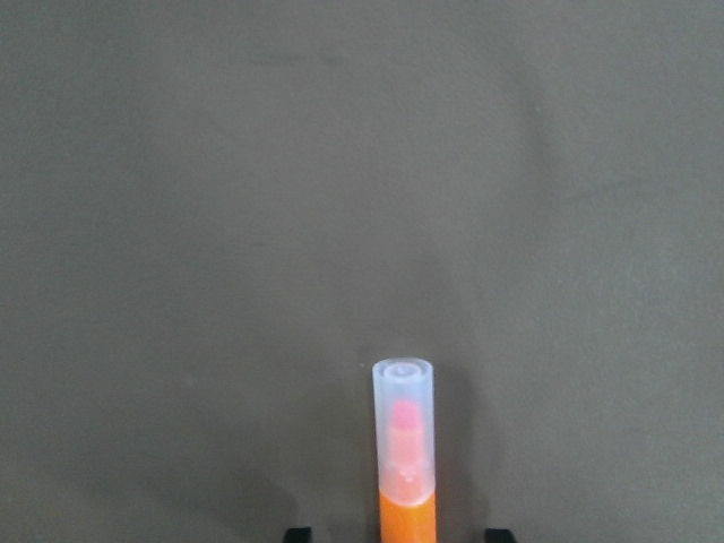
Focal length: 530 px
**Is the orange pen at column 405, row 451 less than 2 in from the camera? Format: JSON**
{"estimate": false}

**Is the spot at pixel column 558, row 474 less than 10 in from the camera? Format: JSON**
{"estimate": true}

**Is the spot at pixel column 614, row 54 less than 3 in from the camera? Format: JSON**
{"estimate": false}

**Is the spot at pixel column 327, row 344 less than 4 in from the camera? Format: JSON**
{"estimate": false}

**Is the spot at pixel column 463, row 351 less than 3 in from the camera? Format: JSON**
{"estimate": false}

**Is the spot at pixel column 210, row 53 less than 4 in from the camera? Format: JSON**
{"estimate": false}

